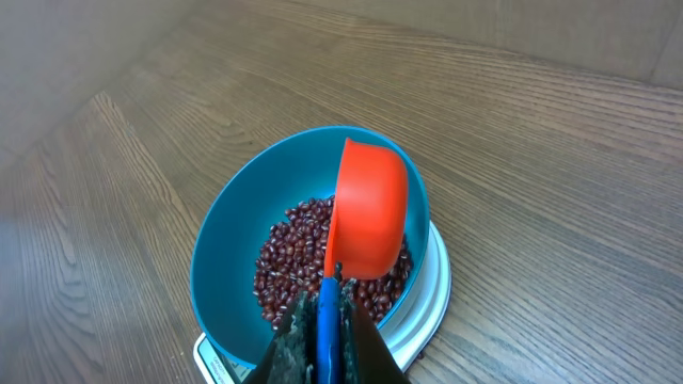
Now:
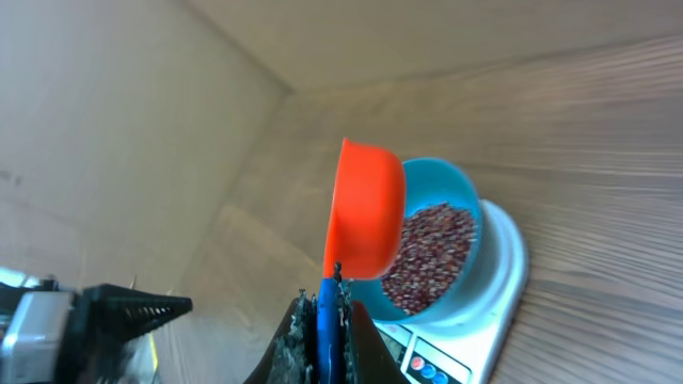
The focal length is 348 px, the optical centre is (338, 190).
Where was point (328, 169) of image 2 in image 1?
[241, 95]
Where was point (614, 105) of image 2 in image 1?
[603, 148]
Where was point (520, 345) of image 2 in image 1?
out of view
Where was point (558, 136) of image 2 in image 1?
[529, 160]
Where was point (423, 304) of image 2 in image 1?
hidden
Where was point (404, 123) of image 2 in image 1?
[353, 75]
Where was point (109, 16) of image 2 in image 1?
out of view
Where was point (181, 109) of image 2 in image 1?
out of view
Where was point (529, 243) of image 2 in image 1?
[455, 281]
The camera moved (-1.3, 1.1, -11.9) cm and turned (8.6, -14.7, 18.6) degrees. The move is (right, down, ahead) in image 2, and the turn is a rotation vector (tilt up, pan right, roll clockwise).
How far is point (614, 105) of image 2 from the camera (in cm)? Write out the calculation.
In image 1: (603, 148)
Lens distortion: small
Corrected for the turn = (603, 148) rotated by (-8.6, 14.7, -18.6) degrees = (740, 77)
Disparity in x = 740 − 614 = 126 px
Pixels from centre = 740 − 338 = 402 px
Depth = (focal length × move right − pixels from centre × move ahead) ÷ disparity = (348 × (-1.3) − 402 × (-11.9)) ÷ 126 = (-452.4 − (-4783.8)) ÷ 126 = 4331.4 ÷ 126 = 34.4 cm
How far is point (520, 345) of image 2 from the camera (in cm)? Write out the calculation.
In image 1: out of view, so can't triangulate
Depth ≈ 30.8 cm
